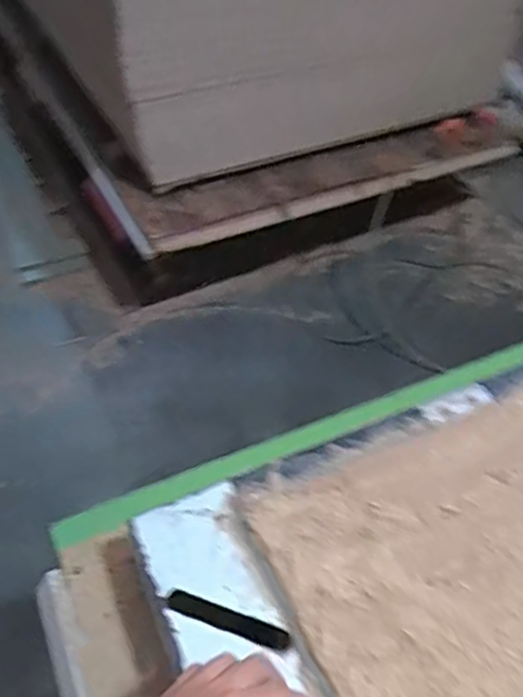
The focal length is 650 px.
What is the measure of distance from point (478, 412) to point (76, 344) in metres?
1.427

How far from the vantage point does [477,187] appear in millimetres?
2402

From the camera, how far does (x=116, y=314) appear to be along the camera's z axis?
2086 millimetres

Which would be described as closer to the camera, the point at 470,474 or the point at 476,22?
the point at 470,474

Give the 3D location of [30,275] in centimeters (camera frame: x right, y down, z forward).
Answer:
(-73.0, -23.3, 207.4)

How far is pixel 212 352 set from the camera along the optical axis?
6.843ft

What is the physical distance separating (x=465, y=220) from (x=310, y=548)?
6.361ft

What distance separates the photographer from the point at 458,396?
2.631 feet

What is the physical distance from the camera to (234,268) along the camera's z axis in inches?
84.93

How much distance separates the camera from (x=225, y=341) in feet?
6.878

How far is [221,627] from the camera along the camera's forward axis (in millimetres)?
623

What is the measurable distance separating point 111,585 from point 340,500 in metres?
0.299

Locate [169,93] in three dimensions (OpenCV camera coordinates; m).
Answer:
(-0.220, -0.614, 1.553)

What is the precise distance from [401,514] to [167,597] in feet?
0.825

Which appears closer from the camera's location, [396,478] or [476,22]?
[396,478]

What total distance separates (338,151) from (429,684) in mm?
1604

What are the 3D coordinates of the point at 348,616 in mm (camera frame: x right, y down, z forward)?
(82, 250, 608)

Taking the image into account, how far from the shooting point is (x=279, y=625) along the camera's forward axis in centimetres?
62.4

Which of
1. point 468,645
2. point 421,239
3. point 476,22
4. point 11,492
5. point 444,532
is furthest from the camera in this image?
point 421,239

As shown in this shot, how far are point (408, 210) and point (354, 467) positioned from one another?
68.86 inches

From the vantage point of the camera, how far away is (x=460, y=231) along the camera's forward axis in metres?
2.307

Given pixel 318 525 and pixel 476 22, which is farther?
pixel 476 22

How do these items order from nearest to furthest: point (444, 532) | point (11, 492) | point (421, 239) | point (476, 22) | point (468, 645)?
point (468, 645) → point (444, 532) → point (11, 492) → point (476, 22) → point (421, 239)
